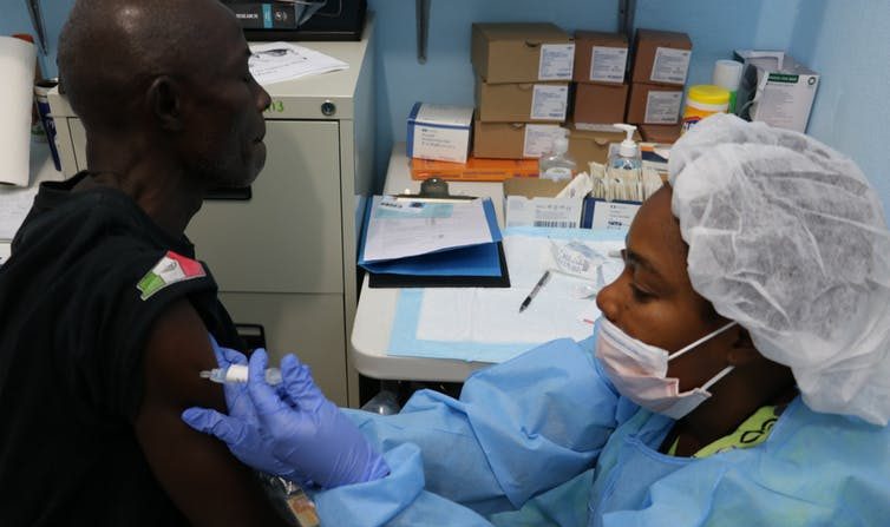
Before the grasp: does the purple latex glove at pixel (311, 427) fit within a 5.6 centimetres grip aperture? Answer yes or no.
no
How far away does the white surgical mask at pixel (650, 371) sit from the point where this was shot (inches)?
42.8 inches
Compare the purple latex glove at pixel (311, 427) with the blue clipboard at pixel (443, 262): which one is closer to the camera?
the purple latex glove
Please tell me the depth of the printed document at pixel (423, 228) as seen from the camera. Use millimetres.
1576 millimetres
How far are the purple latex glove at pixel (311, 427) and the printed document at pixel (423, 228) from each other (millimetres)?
550 millimetres
